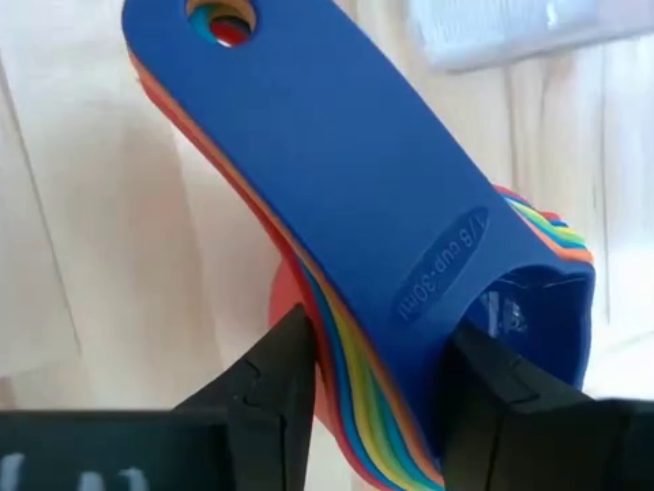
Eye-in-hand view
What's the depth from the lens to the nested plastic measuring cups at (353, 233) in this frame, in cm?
I'd say 7.9 cm.
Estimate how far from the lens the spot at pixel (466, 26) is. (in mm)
About 192 mm.
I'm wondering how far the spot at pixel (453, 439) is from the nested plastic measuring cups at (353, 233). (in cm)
4.1 cm
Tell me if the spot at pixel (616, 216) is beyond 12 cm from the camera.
yes
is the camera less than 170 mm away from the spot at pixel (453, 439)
yes
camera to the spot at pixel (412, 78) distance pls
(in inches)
Depth: 7.2 in.
